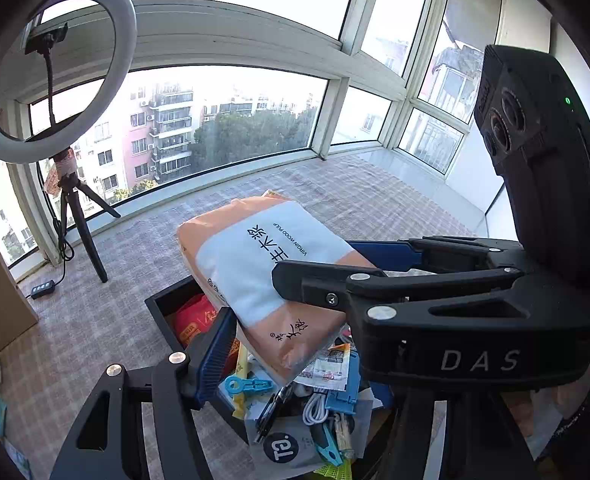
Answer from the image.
1. Please report the distance between the lens and the point at x=254, y=254.
[a] 23.0 centimetres [b] 6.1 centimetres [c] 11.8 centimetres
[c] 11.8 centimetres
2. Is the point at x=225, y=55 set back farther from the camera than the point at x=248, y=190?
[a] Yes [b] No
[b] No
3. Compare the depth of the point at x=116, y=290 and the point at x=252, y=214; which is closer to the camera?
[a] the point at x=252, y=214 [b] the point at x=116, y=290
[a] the point at x=252, y=214
4. What's the z-distance of the point at x=402, y=335 from the camera?
[a] 4.7 centimetres [b] 2.2 centimetres [c] 1.0 centimetres [d] 10.0 centimetres
[a] 4.7 centimetres
5. Depth of the point at x=240, y=66 from the viewer?
[a] 88.3 centimetres [b] 41.9 centimetres
[b] 41.9 centimetres
6. Compute the norm of the vector from the point at x=240, y=66 to the point at x=225, y=55.
[a] 8.6 centimetres [b] 16.5 centimetres
[a] 8.6 centimetres
7. Roughly how far is the point at x=254, y=254 from the point at x=252, y=214 in the actual scene?
[a] 1.1 centimetres [b] 4.3 centimetres [c] 2.7 centimetres [d] 1.7 centimetres
[c] 2.7 centimetres
8. What's the length of the vector from the point at x=248, y=190 to the point at x=402, y=335?
[a] 55.8 centimetres [b] 27.3 centimetres
[a] 55.8 centimetres
